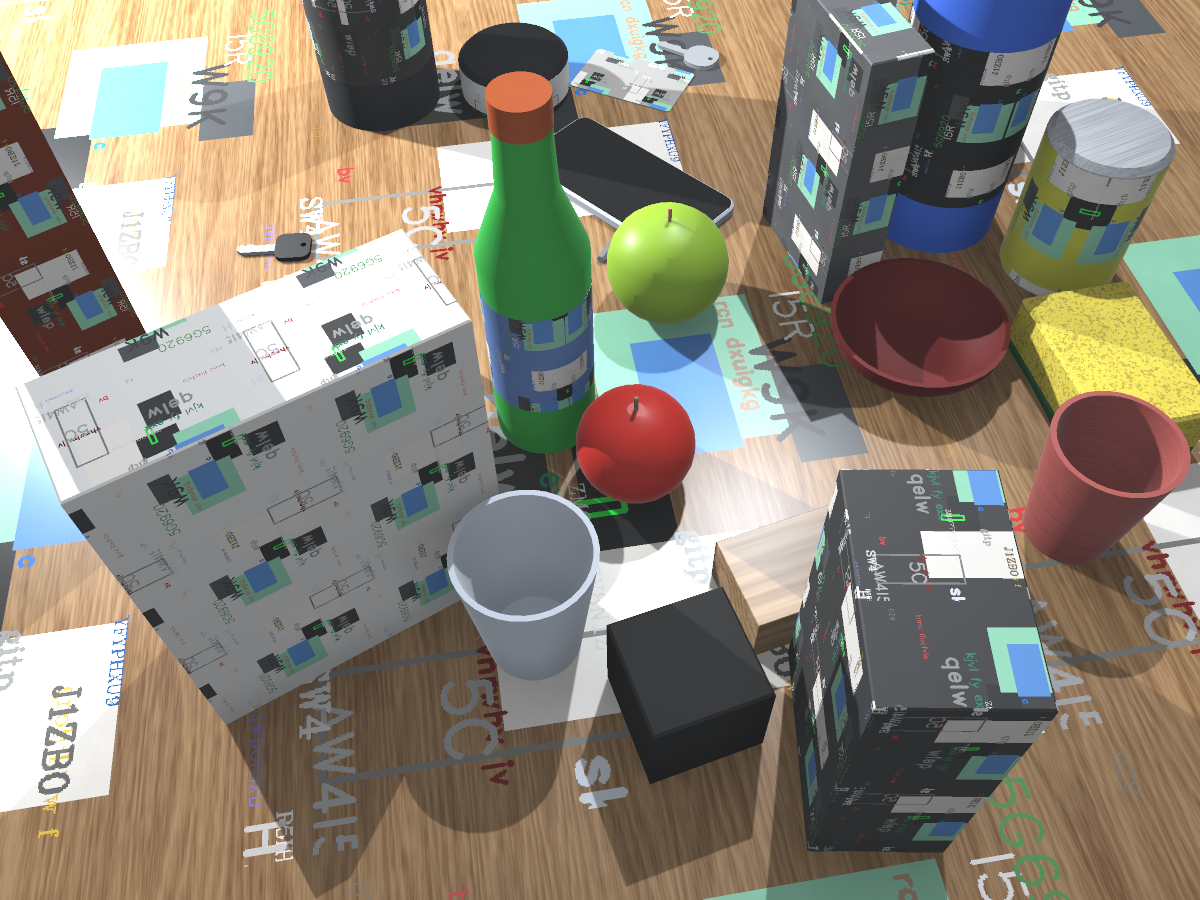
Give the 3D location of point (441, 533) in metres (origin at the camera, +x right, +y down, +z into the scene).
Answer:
(-0.078, 0.041, 0.533)

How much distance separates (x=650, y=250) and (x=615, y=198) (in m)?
0.130

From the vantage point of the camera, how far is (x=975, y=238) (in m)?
0.744

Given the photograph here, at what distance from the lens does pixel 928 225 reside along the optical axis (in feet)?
2.386

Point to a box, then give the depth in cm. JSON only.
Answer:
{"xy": [279, 467], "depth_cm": 43.5}

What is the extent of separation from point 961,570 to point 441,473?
231 millimetres

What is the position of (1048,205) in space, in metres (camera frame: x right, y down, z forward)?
(0.276, -0.150, 0.667)

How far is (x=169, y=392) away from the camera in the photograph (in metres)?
0.416

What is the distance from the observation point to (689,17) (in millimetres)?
918

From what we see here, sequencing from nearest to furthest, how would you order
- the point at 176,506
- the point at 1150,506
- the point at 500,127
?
the point at 176,506 → the point at 500,127 → the point at 1150,506

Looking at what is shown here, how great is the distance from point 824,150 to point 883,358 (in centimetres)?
13.4

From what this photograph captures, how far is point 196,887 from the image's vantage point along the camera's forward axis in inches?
19.81

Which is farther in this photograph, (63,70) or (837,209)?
(63,70)

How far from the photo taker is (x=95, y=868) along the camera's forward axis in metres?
0.509

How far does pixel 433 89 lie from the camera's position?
2.754 feet

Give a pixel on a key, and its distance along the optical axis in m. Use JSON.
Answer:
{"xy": [694, 55], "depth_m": 0.879}

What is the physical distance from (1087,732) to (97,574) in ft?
1.746

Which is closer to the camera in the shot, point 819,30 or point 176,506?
point 176,506

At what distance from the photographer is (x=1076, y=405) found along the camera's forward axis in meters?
0.566
